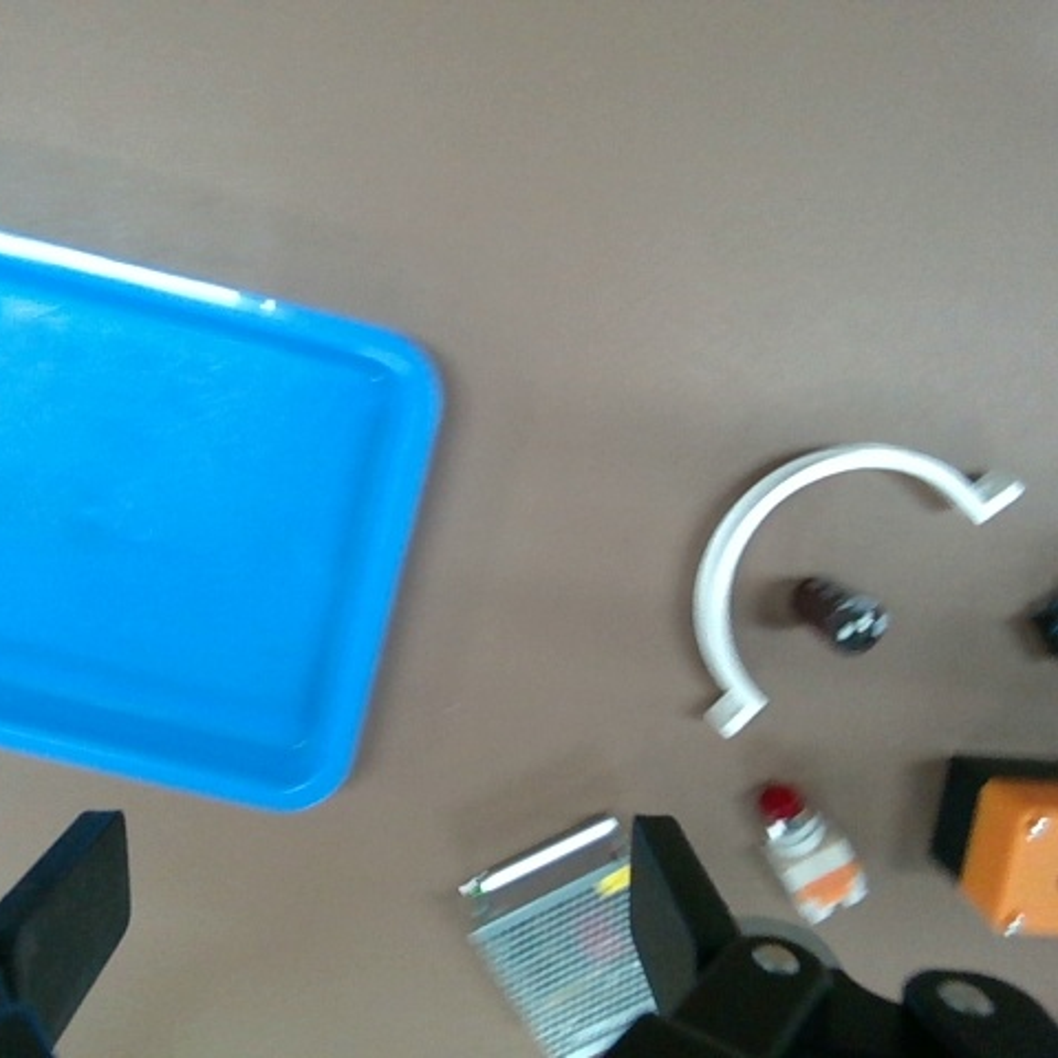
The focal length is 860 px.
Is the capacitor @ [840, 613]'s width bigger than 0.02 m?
Yep.
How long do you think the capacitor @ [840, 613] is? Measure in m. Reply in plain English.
Probably 0.051 m.
